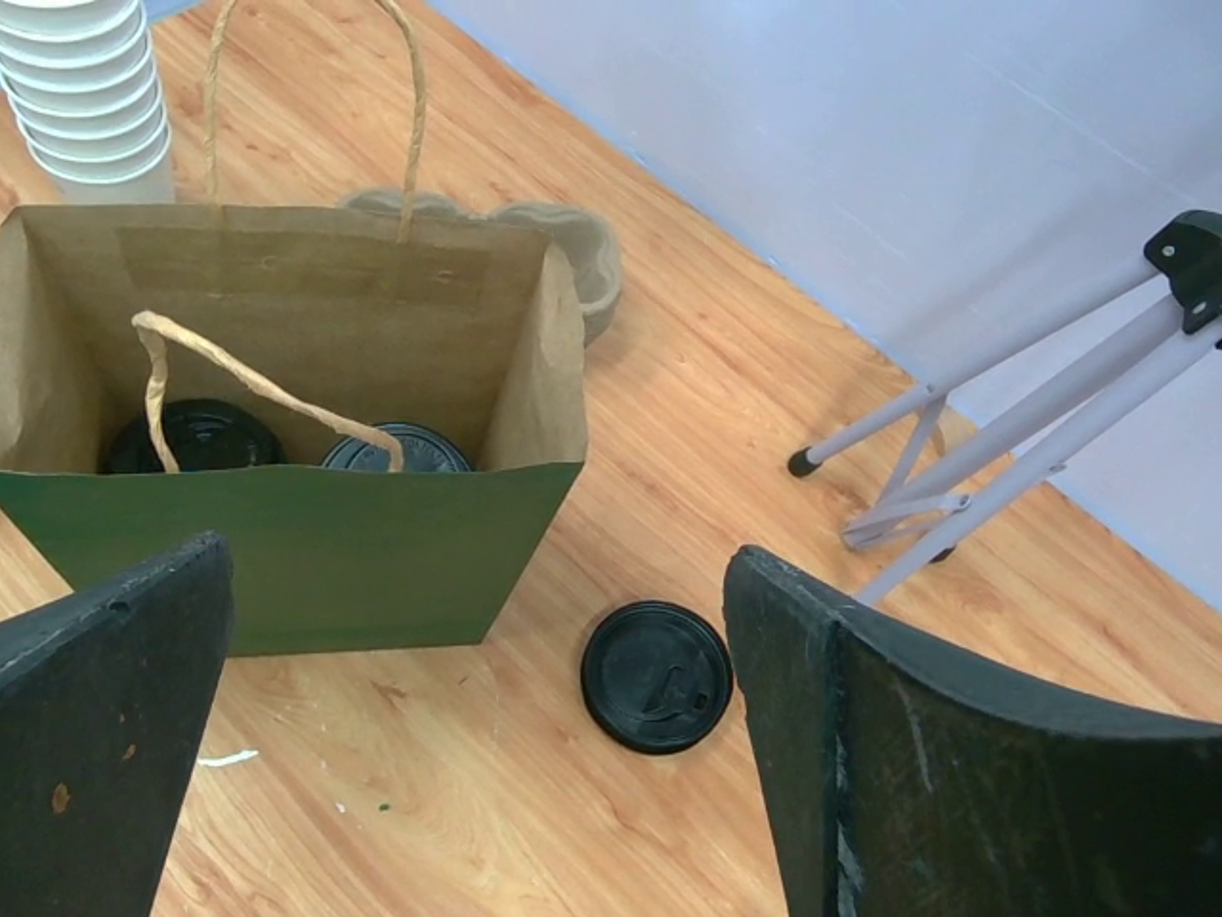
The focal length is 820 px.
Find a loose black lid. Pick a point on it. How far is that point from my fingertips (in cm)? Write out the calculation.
Where the fingertips would meet: pixel (476, 553), depth ≈ 14.9 cm
Loose black lid: pixel (655, 673), depth ≈ 51.8 cm
Ahead = object depth − fingertip depth = 51.8 − 14.9 = 36.9 cm
Right of the fingertips ≈ 9.9 cm
Down from the fingertips ≈ 12.1 cm
Total distance = √(ahead² + right² + down²) = √(36.9² + 9.9² + 12.1²) = 40.1 cm
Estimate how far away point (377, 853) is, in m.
0.467
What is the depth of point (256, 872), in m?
0.453
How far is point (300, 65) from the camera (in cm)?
75.9
